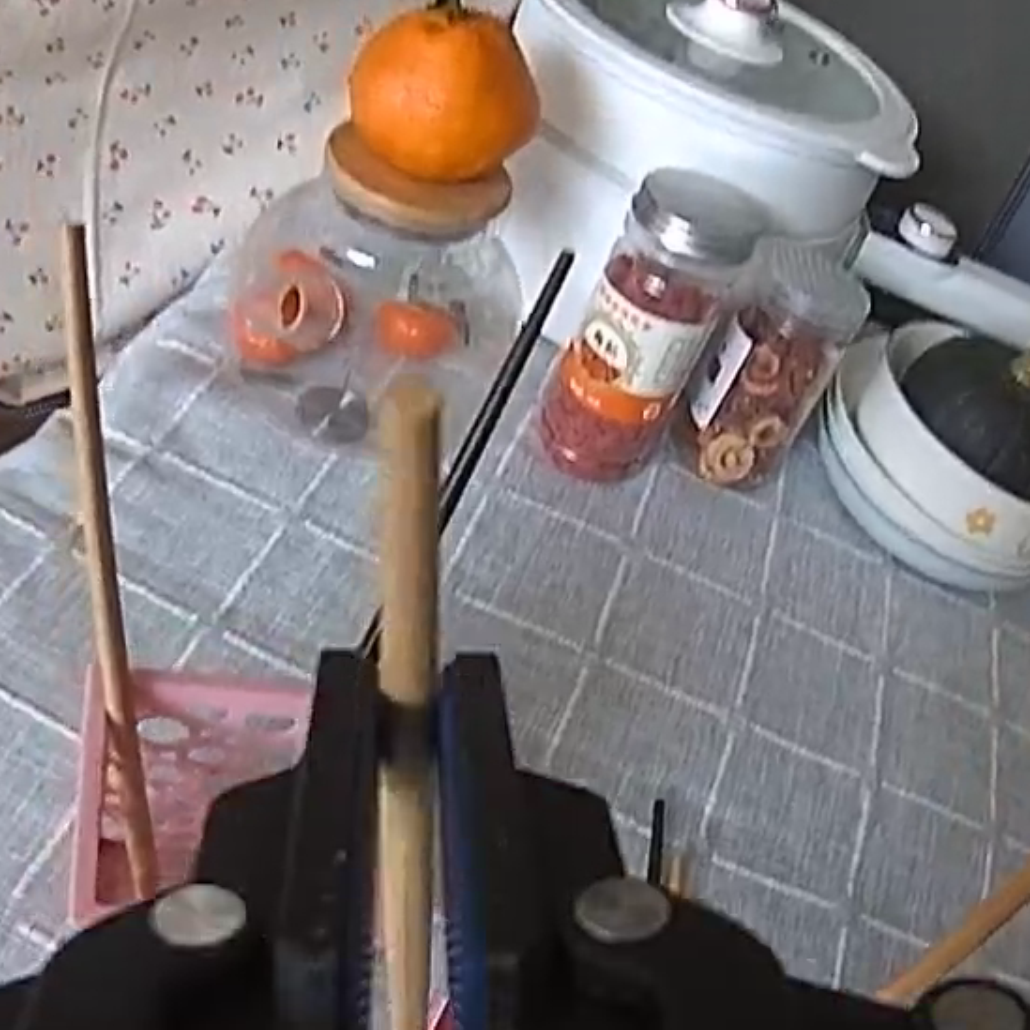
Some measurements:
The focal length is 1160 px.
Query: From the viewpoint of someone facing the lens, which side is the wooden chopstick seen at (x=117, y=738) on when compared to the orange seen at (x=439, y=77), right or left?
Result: right
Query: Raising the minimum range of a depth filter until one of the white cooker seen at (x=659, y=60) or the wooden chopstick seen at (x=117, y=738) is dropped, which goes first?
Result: the wooden chopstick
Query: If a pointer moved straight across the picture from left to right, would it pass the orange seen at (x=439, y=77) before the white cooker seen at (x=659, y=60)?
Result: yes
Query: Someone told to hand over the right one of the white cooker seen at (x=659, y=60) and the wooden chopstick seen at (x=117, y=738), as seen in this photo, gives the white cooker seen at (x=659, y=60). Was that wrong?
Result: no
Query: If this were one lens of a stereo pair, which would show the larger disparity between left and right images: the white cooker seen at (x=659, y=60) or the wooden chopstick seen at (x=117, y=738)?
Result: the wooden chopstick
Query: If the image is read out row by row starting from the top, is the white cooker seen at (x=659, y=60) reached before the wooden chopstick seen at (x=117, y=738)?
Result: yes
